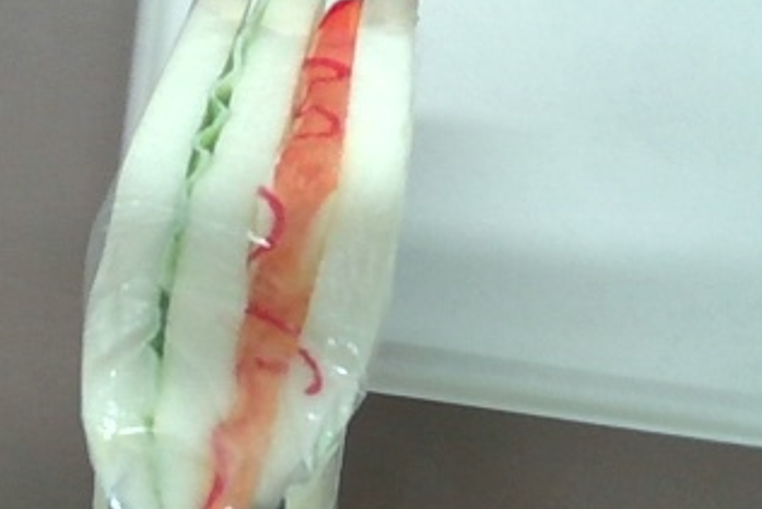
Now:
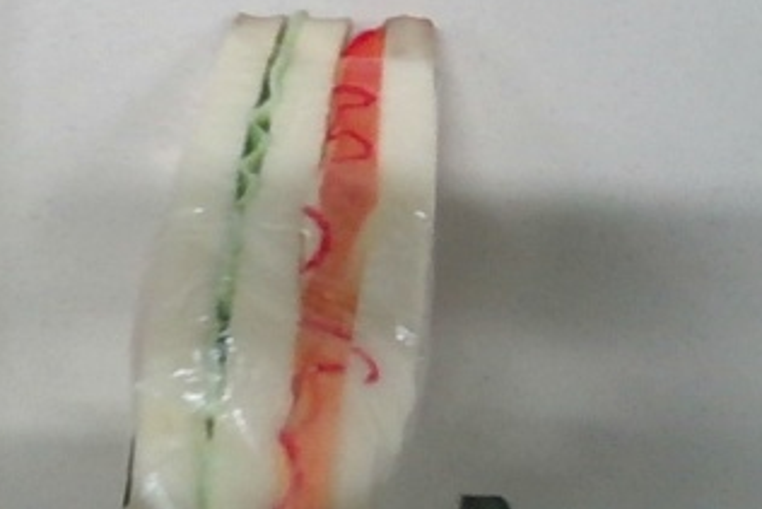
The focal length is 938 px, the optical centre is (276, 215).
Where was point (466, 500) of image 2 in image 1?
on the gripper
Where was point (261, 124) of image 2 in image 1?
moved
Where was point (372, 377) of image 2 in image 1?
moved
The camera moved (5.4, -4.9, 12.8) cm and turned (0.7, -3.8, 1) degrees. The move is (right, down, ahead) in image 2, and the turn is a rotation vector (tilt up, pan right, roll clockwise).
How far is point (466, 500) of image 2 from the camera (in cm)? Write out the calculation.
Same point in image 1: it moves with the camera, so can't triangulate
Depth by eye ≈ 14.4 cm
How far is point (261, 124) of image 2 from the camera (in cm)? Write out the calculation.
Same point in image 1: it moved, so can't triangulate
Depth by eye ≈ 19.4 cm
